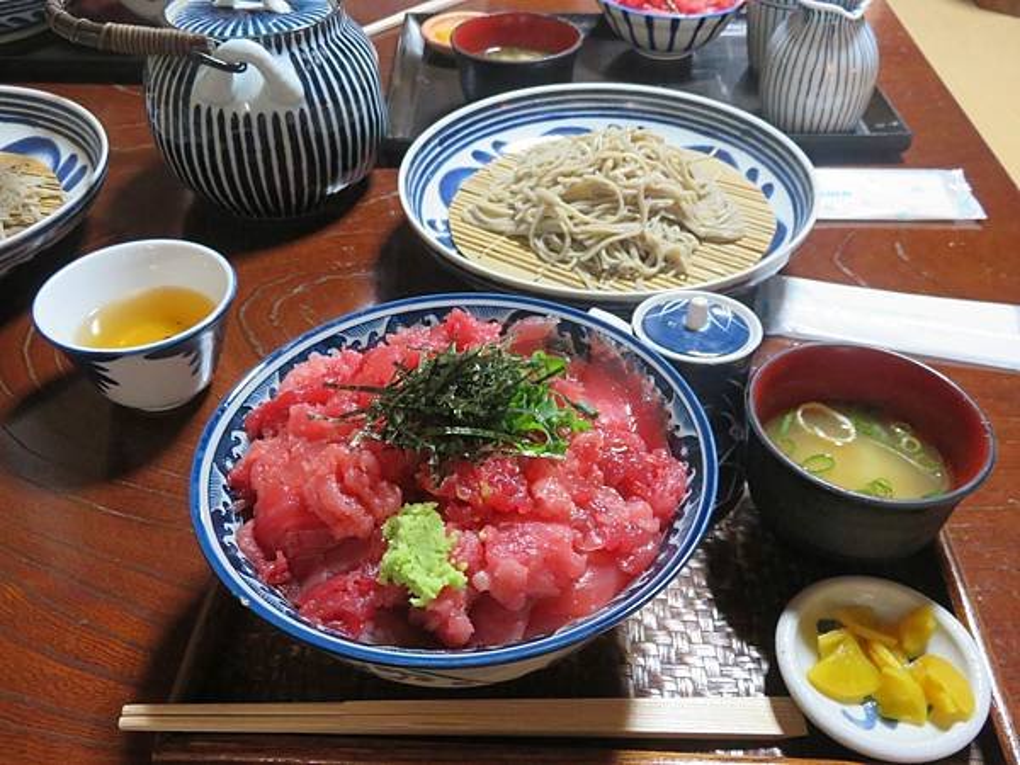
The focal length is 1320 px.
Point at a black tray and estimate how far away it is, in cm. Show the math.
Pixel: (626, 65)
Opposite edges: (396, 70), (906, 126)
Size in the image = sqrt((906 - 396)**2 + (126 - 70)**2) = 513 px
Actual size ~ 31.6 cm
Depth = focal length * actual size / size in the image = 1320 * 31.6 / 513 = 81.3 cm
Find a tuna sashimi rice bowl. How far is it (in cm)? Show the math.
Pixel: (453, 483)
Opposite edges: (192, 509), (713, 463)
Size in the image = sqrt((713 - 192)**2 + (509 - 463)**2) = 523 px
Actual size ~ 17.4 cm
Depth = focal length * actual size / size in the image = 1320 * 17.4 / 523 = 43.9 cm
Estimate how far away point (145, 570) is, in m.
0.489
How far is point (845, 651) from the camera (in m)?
0.448
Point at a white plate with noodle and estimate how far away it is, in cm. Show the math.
Pixel: (583, 118)
Opposite edges: (400, 172), (811, 182)
Size in the image = sqrt((811 - 400)**2 + (182 - 172)**2) = 411 px
Actual size ~ 22.0 cm
Depth = focal length * actual size / size in the image = 1320 * 22.0 / 411 = 70.7 cm
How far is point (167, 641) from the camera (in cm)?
46.7
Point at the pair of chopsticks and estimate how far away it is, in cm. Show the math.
Pixel: (492, 718)
Opposite edges: (124, 718), (803, 718)
Size in the image = 803 - 124 = 679 px
Actual size ~ 22.4 cm
Depth = focal length * actual size / size in the image = 1320 * 22.4 / 679 = 43.5 cm
